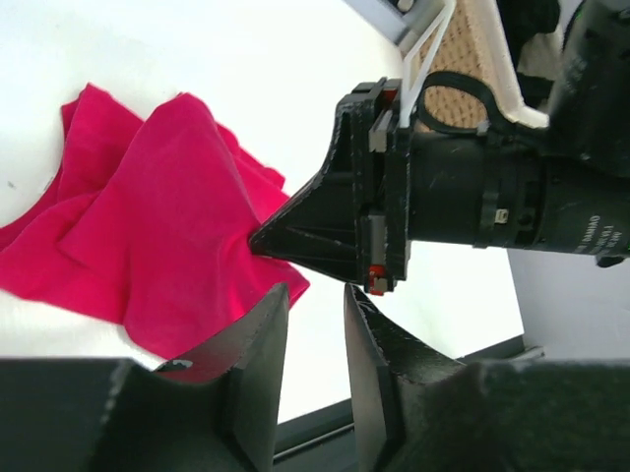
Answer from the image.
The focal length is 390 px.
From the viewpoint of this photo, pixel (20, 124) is 352 millimetres away.
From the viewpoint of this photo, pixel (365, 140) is 161 millimetres away.
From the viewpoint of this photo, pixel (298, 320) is 478 millimetres away.
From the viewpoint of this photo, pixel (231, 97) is 484 millimetres away.
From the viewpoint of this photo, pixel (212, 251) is 265 millimetres away.
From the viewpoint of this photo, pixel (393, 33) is 703 millimetres away.
